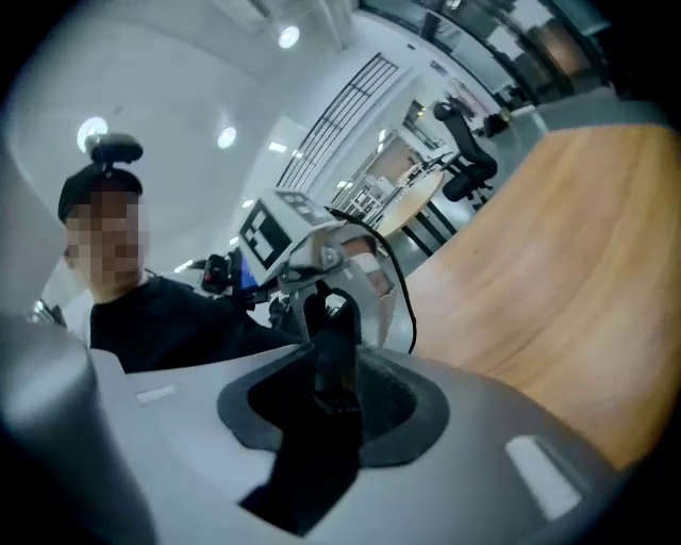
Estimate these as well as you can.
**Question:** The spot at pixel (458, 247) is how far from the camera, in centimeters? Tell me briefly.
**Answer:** Seen from the camera, the spot at pixel (458, 247) lies at a depth of 51.9 centimeters.

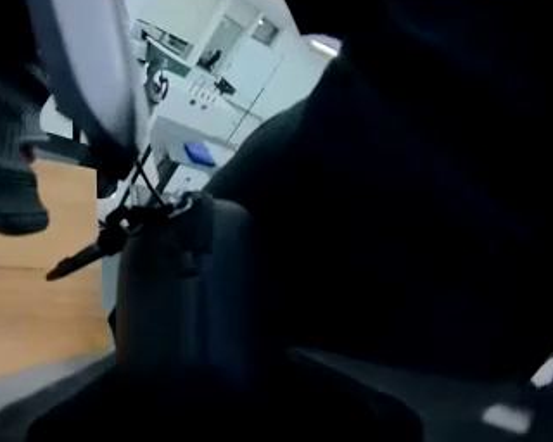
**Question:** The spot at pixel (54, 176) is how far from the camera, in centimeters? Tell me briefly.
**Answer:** Seen from the camera, the spot at pixel (54, 176) lies at a depth of 38.7 centimeters.

